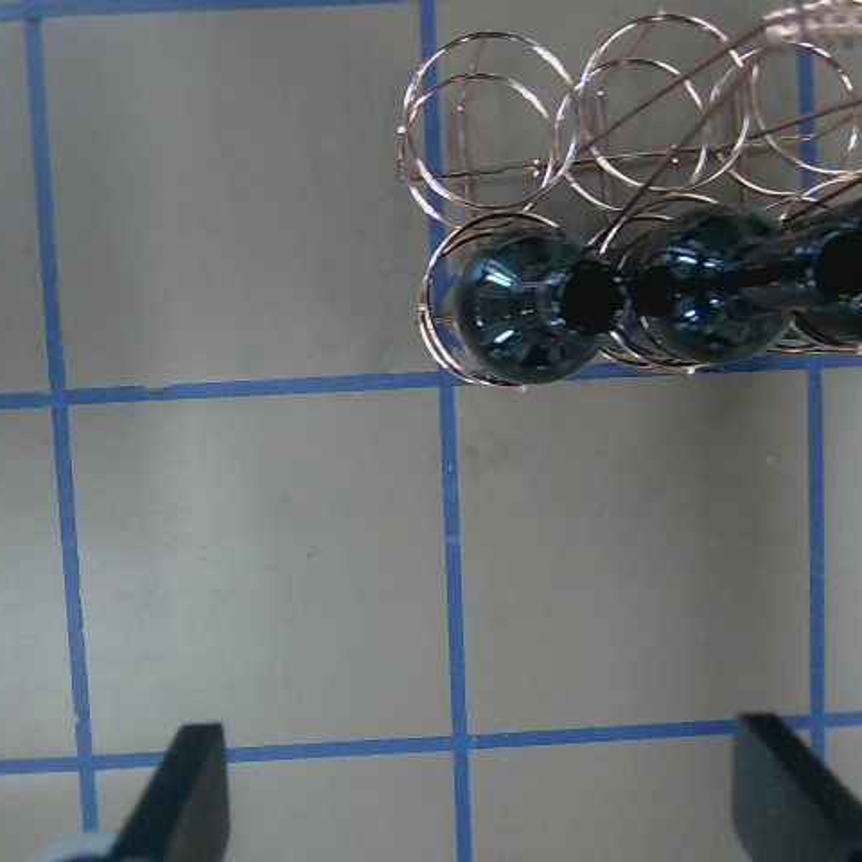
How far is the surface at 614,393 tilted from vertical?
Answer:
90 deg
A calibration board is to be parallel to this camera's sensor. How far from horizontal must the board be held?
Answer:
5 deg
